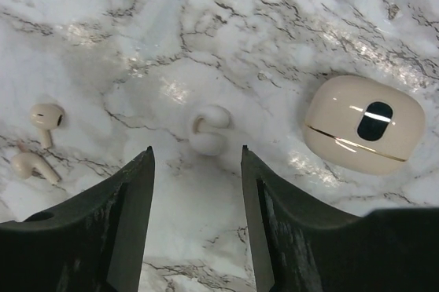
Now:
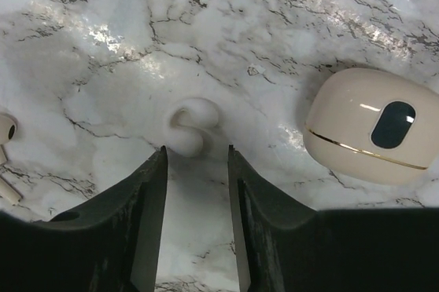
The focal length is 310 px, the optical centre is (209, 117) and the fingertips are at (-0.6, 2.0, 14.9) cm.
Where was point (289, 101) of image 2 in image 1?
[292, 102]
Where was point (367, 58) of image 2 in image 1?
[357, 69]
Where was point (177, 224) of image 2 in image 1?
[191, 210]
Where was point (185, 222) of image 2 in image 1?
[198, 208]
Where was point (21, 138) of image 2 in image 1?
[66, 126]
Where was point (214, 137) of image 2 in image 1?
[228, 134]
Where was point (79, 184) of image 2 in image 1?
[110, 169]
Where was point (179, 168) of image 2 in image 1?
[197, 158]
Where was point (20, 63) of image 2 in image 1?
[73, 63]
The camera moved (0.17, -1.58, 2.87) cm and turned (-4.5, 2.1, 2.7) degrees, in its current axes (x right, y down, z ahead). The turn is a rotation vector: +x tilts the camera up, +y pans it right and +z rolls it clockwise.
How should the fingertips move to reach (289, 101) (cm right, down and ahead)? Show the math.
Same point in image 1: (292, 102)
Lens distortion: small
With the camera's turn undone = (292, 102) rotated by (4.5, -2.1, -2.7) degrees = (279, 74)
Parallax in y = 74 - 101 = -27 px
Pixels from centre = 74 - 117 = -43 px
Depth = (focal length · move down - pixels from centre · move ahead) / parallax = (310 · (-1.58) - (-43) · 2.87) / (-27) = (-489.8 - (-123.41)) / (-27) = -366.39 / (-27) = 13.6 cm
Right of the camera = (x - centre x) · depth / focal length = (289 - 209) · 13.6 / 310 = 3.5 cm
Down from the camera = (y - centre y) · depth / focal length = (101 - 117) · 13.6 / 310 = -0.7 cm
From the fingertips = (right, down, depth) - fingertips = (3.5, -0.7, 13.6) - (-0.6, 2.0, 14.9) = (4.1, -2.7, -1.3) cm
Would the fingertips close on that exact spot? no
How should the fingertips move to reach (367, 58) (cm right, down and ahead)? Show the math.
Same point in image 1: (357, 69)
Lens distortion: small
With the camera's turn undone = (357, 69) rotated by (4.5, -2.1, -2.7) degrees = (343, 38)
Parallax in x = 343 - 367 = -24 px
Pixels from centre = 343 - 209 = 134 px
Depth = (focal length · move right - pixels from centre · move ahead) / parallax = (310 · 0.17 - 134 · 2.87) / (-24) = (52.7 - 384.58) / (-24) = -331.88 / (-24) = 13.8 cm
Right of the camera = (x - centre x) · depth / focal length = (367 - 209) · 13.8 / 310 = 7.0 cm
Down from the camera = (y - centre y) · depth / focal length = (58 - 117) · 13.8 / 310 = -2.6 cm
From the fingertips = (right, down, depth) - fingertips = (7.0, -2.6, 13.8) - (-0.6, 2.0, 14.9) = (7.6, -4.6, -1.1) cm
Would the fingertips close on that exact spot? no
